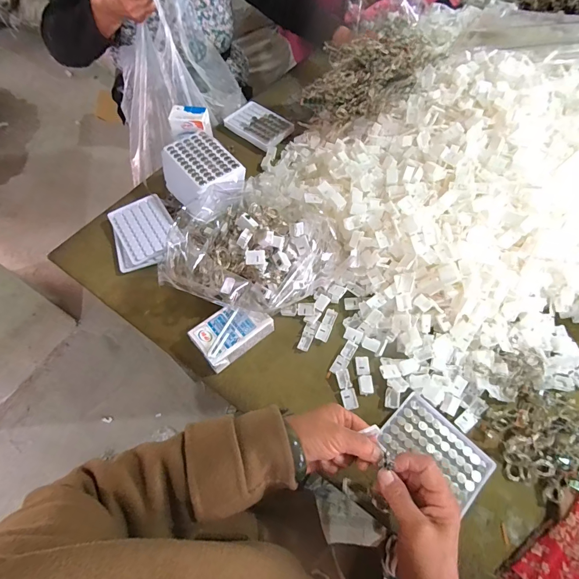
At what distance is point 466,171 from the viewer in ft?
1.619

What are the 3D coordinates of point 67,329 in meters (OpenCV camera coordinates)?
(-0.779, 0.140, 1.196)

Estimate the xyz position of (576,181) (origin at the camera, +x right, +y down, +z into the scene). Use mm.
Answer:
(452, -171, 538)

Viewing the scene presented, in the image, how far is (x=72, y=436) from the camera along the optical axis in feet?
3.402

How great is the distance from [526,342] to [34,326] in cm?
128.1

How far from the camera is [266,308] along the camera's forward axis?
0.497 meters

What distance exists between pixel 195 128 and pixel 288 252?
0.312 m

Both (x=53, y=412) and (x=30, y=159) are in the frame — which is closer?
(x=53, y=412)

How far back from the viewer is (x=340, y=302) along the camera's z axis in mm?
548

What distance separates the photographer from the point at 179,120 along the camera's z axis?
0.608 meters

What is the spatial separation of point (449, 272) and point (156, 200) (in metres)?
0.510

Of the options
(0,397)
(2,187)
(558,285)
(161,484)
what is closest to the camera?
(161,484)

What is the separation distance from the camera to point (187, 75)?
0.694 metres

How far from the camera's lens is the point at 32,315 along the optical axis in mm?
1050

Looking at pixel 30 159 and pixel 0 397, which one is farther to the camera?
pixel 30 159

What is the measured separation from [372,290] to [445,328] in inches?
4.61

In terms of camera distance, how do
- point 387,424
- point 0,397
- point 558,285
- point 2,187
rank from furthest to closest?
1. point 2,187
2. point 0,397
3. point 558,285
4. point 387,424

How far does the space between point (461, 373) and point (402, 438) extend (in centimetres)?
12.9

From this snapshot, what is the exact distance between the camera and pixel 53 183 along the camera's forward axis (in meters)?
1.534

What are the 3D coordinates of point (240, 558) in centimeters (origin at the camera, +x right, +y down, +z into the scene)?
(-3.8, 20.7, 26.3)

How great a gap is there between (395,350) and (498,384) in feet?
0.472

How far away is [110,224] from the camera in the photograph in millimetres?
608

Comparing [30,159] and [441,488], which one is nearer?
[441,488]
